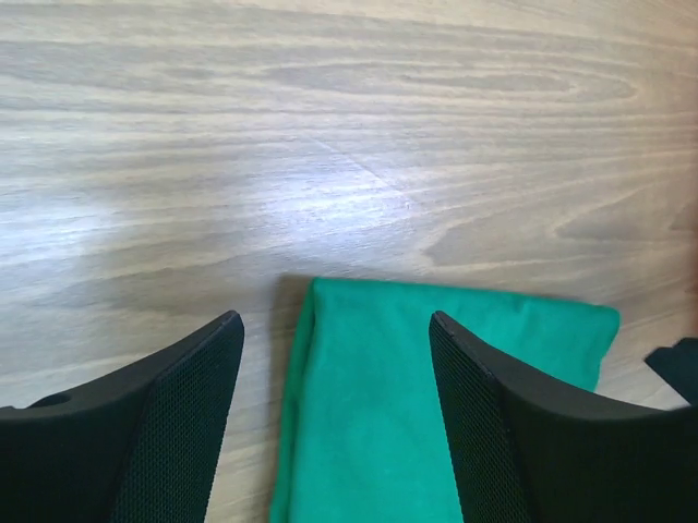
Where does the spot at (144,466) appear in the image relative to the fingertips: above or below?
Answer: The spot at (144,466) appears below the fingertips in the image.
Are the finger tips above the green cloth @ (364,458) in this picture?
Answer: Yes.
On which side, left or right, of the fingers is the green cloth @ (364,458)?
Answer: My answer: right.
